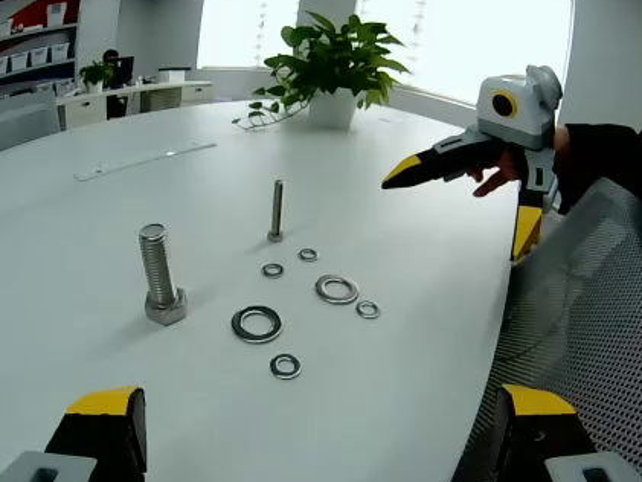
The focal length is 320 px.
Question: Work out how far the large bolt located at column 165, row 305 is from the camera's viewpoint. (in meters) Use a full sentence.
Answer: Measured from the camera, the large bolt located at column 165, row 305 is 0.208 m away.

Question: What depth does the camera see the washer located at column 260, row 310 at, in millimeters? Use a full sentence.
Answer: The washer located at column 260, row 310 sits 236 mm from the camera.

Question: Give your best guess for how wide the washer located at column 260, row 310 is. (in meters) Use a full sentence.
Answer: The washer located at column 260, row 310 is roughly 0.036 m across.

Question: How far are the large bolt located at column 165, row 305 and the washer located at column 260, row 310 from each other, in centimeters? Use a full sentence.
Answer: The washer located at column 260, row 310 lies at a distance from the large bolt located at column 165, row 305 of about 7.0 cm.

